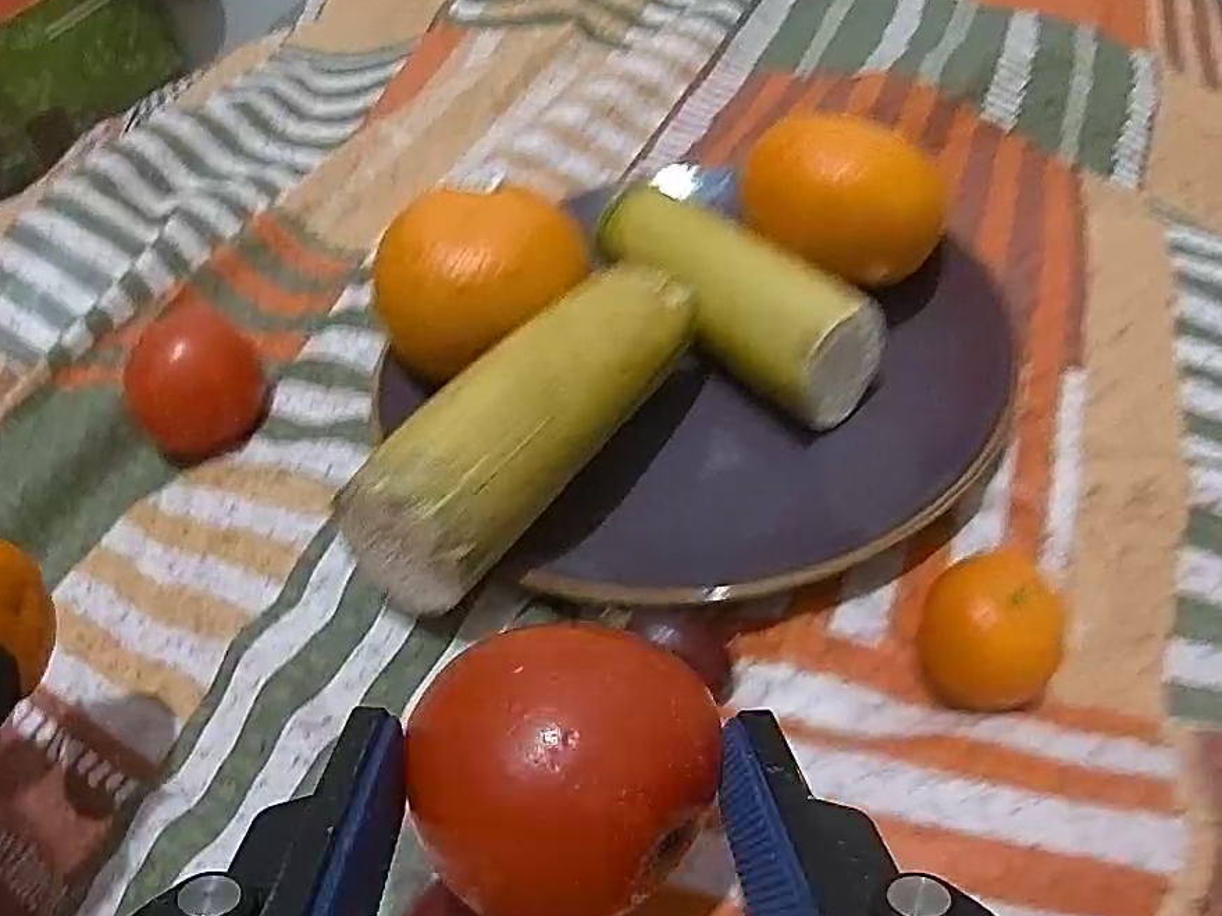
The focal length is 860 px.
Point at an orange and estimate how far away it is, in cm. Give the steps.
Position in the image: (467, 267)
Edge pixels: (385, 325), (550, 202)
Apparent span = √((550 - 385)² + (325 - 202)²) = 206 px
Actual span ≈ 6.0 cm
Depth = focal length · actual span / apparent span = 860 · 6.0 / 206 = 25.0 cm
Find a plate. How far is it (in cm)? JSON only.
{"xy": [706, 499], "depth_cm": 22.0}
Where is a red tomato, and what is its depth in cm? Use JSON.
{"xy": [560, 769], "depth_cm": 10.5}
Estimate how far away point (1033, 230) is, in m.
0.268
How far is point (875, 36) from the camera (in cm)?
36.5
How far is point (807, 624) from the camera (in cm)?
19.0
